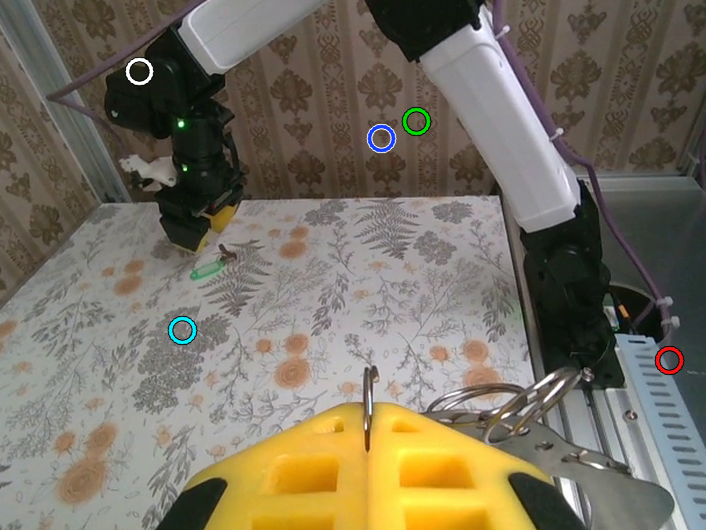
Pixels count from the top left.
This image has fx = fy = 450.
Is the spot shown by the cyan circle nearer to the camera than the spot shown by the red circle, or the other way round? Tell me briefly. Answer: The spot shown by the red circle is the nearer one.
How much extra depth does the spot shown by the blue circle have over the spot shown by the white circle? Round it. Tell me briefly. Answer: That's about 12 in.
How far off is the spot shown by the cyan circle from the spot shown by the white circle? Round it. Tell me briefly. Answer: Roughly 12 in.
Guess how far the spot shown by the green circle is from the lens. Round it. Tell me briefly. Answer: Estimated at 28 in.
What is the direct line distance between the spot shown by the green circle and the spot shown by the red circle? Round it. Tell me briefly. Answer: They're about 19 in apart.
